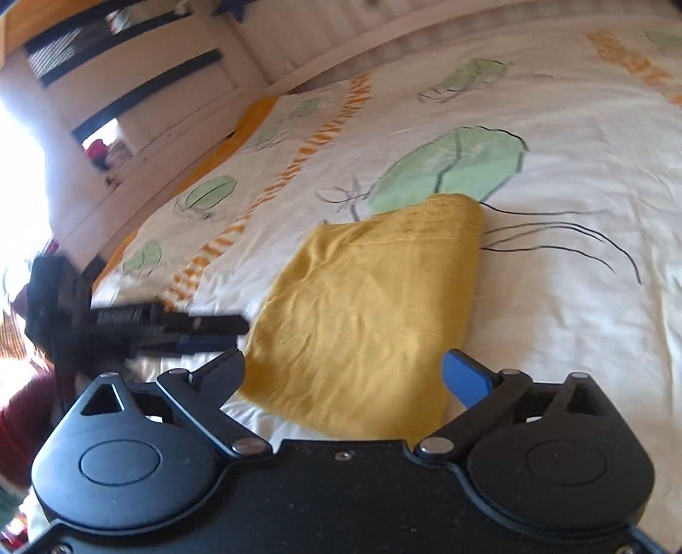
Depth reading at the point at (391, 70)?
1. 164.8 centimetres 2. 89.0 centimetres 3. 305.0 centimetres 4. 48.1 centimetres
2
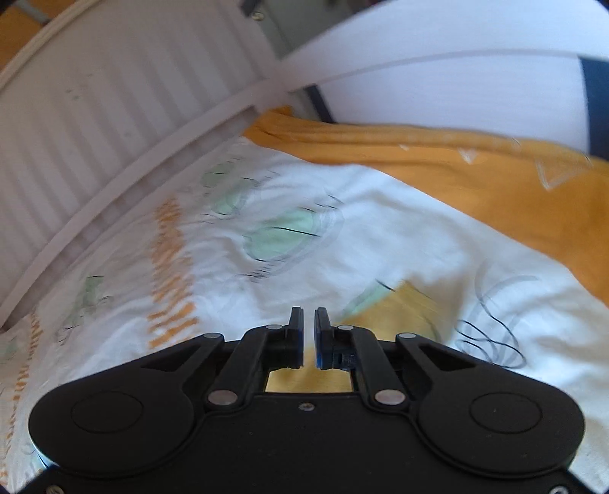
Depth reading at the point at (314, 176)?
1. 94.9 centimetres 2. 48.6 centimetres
2
